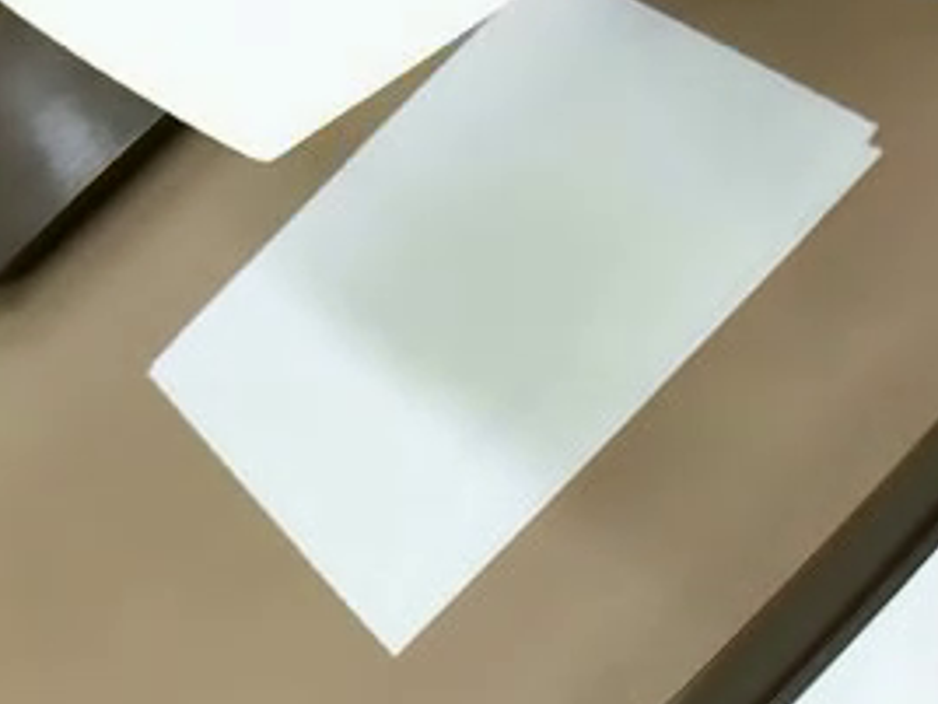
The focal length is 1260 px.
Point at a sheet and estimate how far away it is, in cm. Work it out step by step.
Location: (579, 197)
Endpoints: (270, 513), (723, 50)
Apparent size = √((723 − 270)² + (513 − 50)²) = 648 px
Physical size ≈ 29.9 cm
Distance from the camera = focal length × physical size ÷ apparent size = 1260 × 29.9 ÷ 648 = 58.1 cm
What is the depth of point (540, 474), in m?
0.51
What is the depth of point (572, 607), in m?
0.48
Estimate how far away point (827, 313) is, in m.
0.49
